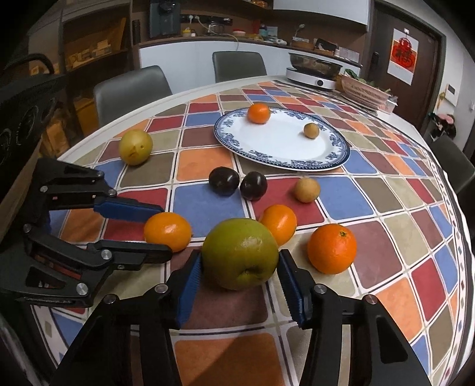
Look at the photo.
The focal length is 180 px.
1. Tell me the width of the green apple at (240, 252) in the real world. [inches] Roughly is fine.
2 inches
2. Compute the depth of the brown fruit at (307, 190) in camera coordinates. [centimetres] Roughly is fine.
17 centimetres
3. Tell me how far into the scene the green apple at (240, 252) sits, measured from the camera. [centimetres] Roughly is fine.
10 centimetres
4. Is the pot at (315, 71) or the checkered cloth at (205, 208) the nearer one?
the checkered cloth
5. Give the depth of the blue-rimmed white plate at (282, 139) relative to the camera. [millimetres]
263 millimetres
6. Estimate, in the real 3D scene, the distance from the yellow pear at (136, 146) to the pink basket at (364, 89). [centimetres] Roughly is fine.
76 centimetres
